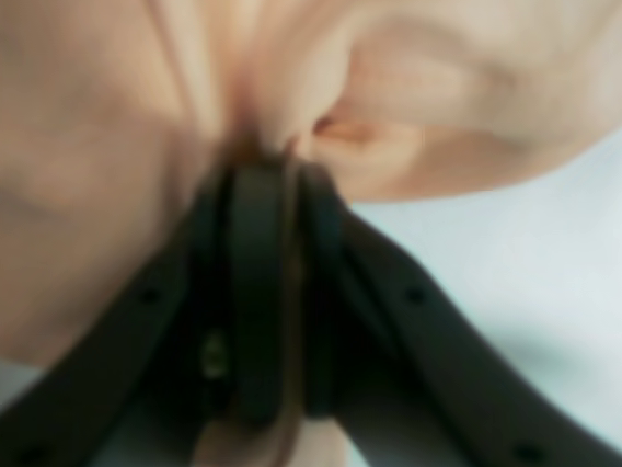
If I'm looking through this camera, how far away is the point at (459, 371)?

The point at (459, 371) sits about 7.0 centimeters away.

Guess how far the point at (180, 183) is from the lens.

Somewhere near 12.4 centimeters.

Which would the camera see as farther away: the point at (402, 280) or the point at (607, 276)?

Probably the point at (607, 276).

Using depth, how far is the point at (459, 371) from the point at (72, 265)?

~9.2 centimeters

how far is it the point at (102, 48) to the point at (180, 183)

Roughly 3.1 centimeters.

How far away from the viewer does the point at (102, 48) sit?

Roughly 11.9 centimeters from the viewpoint.

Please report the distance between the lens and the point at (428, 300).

Close to 8.2 centimeters.

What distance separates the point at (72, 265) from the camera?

12.9 centimeters.

